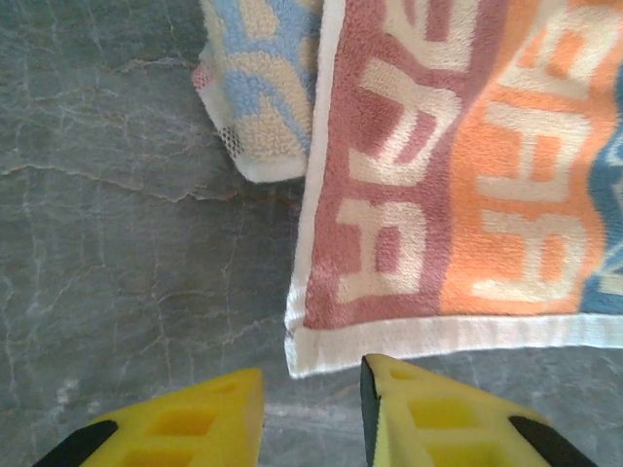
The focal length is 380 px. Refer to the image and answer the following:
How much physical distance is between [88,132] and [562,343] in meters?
0.193

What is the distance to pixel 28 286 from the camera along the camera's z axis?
0.387ft

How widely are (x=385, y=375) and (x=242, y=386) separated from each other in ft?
0.095

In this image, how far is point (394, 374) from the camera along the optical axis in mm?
79

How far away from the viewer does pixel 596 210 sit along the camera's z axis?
15.3 cm

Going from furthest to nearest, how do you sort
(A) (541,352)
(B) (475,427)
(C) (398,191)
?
(A) (541,352)
(C) (398,191)
(B) (475,427)

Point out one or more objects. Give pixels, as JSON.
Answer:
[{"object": "towel", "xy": [264, 88]}]

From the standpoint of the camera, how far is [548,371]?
160 mm

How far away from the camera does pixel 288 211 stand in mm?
133

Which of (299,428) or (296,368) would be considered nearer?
(296,368)

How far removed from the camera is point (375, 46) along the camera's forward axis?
4.59 inches

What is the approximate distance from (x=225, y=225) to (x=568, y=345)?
14.7 cm

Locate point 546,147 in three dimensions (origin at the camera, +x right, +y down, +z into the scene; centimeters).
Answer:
(9.5, -3.4, 15.0)

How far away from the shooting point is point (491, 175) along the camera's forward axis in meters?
0.147

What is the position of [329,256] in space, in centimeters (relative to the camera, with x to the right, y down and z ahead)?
(0.7, 0.7, 12.0)

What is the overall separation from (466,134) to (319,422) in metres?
0.120

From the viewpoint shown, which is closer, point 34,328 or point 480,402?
point 480,402

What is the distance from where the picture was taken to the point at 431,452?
0.055m
